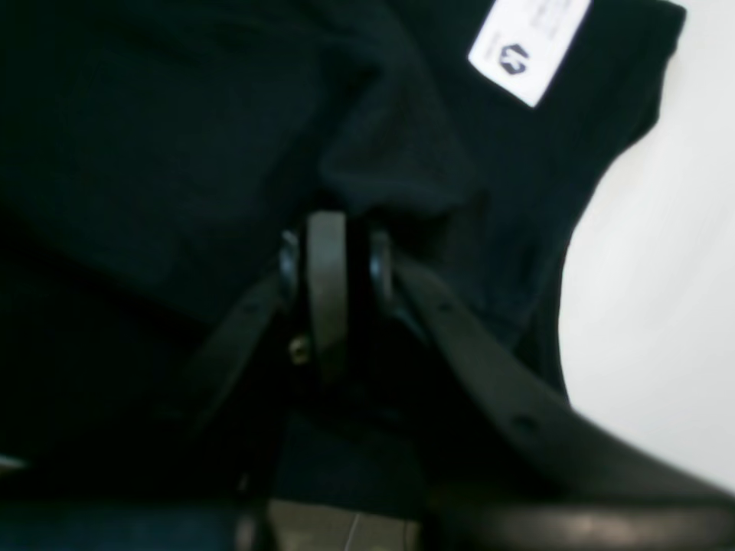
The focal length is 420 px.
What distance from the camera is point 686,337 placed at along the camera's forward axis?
19.1 cm

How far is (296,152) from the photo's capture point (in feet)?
0.44

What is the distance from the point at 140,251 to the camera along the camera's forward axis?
0.408 feet

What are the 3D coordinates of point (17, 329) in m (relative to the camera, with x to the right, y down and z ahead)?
(-0.105, 0.016, 0.121)

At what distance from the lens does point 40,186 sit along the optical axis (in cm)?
12.1

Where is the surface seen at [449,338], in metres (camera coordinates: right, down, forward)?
(0.014, 0.011, 0.074)

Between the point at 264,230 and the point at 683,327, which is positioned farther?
the point at 683,327

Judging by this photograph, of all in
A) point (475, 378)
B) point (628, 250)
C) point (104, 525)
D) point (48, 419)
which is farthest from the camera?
point (628, 250)

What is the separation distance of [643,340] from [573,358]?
0.113 ft

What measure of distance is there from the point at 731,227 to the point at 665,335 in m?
0.06

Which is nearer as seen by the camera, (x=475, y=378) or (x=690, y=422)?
(x=475, y=378)

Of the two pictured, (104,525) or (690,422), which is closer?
(104,525)

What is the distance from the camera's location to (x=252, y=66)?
0.14m

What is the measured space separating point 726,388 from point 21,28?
1.014ft

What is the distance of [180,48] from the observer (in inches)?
5.17

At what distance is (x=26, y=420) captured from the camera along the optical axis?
12.1 cm

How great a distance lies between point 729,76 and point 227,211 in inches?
8.72

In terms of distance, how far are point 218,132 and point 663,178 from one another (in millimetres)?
182

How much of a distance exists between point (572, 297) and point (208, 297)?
0.14 m

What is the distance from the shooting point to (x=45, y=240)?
0.393ft

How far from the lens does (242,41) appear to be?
0.441ft

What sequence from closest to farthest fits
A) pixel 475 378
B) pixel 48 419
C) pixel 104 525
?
pixel 104 525, pixel 475 378, pixel 48 419

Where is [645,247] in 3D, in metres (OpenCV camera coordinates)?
(0.119, -0.012, 0.185)
